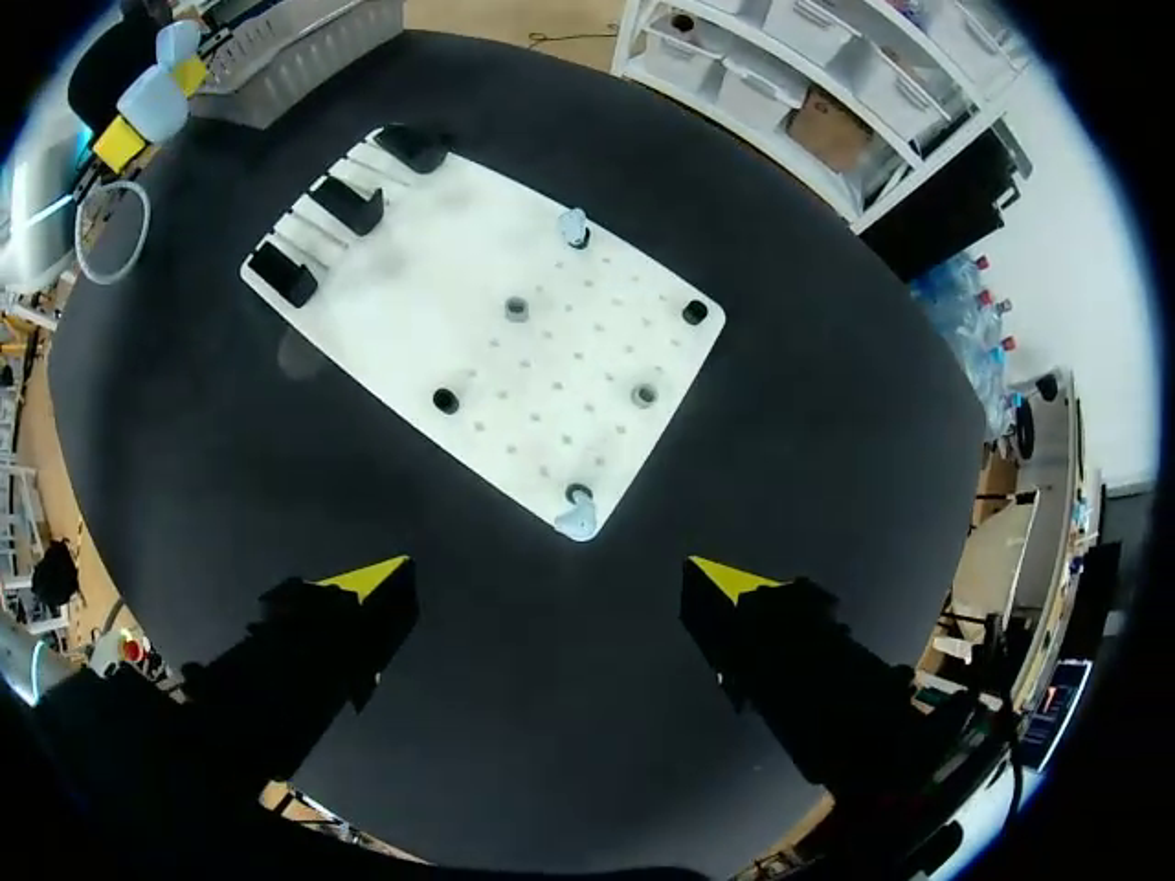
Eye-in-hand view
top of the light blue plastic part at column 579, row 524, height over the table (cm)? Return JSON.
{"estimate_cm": 3.9}
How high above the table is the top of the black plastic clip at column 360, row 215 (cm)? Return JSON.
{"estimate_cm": 4.2}
